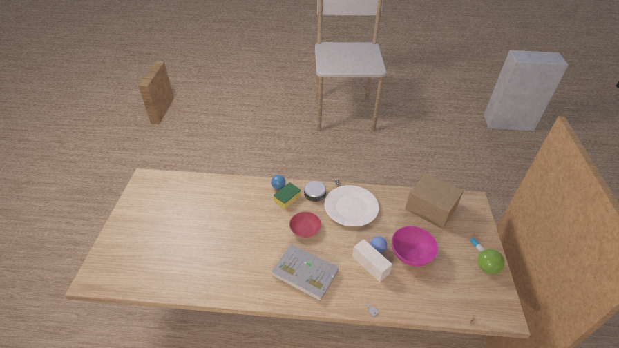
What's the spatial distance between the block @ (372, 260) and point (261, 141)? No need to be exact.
5 feet.
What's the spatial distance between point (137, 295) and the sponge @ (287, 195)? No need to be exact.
2 feet.
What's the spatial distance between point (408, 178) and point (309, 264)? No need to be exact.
4 feet.
